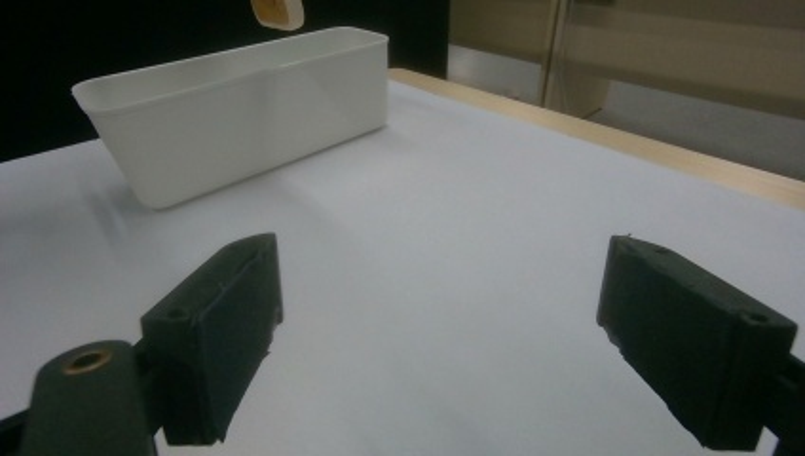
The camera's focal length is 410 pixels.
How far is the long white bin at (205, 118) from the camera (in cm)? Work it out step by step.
True size ≈ 25.7 cm
Edge pixels: (107, 147), (386, 88)
Apparent size = √((386 - 107)² + (147 - 88)²) = 285 px
Distance from the camera = focal length · true size / apparent size = 410 · 25.7 / 285 = 37.0 cm
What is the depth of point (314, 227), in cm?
32.9
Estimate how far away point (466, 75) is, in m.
2.526
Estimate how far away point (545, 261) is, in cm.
28.4
